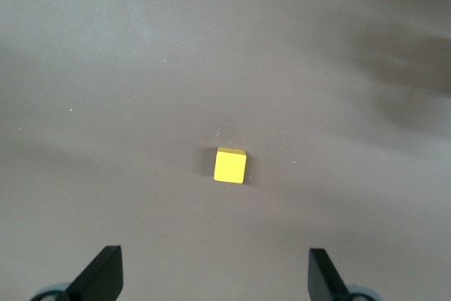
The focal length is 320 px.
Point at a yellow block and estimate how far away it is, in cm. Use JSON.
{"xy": [231, 159], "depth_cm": 53.4}
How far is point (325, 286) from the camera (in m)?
0.118
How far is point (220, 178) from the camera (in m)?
0.538
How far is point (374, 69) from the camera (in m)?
0.559
